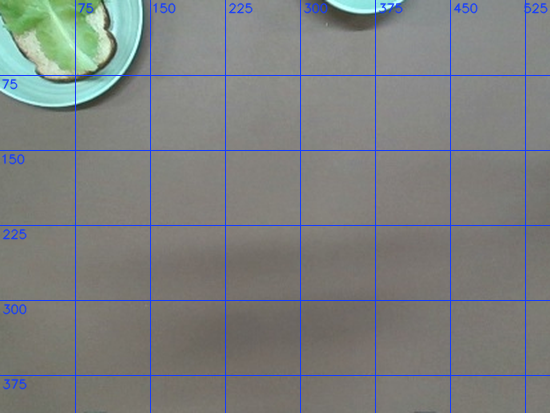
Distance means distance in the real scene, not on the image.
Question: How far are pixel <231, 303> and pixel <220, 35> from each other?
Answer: Around 310 millimetres, point to point.

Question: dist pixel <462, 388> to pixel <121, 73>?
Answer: Around 565 millimetres.

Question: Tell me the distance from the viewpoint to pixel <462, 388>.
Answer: About 645 millimetres.

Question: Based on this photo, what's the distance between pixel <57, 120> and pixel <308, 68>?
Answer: Roughly 288 millimetres.

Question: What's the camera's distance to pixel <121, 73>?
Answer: Looks like 587 millimetres.

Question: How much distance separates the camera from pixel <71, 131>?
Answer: I'd say 596 millimetres.

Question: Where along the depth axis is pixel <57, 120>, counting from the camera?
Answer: Close to 595 millimetres.

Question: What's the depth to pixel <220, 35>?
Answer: Pixel <220, 35> sits about 581 millimetres away.

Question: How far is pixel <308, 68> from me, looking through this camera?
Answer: Depth: 587 millimetres.

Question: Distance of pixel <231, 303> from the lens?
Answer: 627 millimetres from the camera.

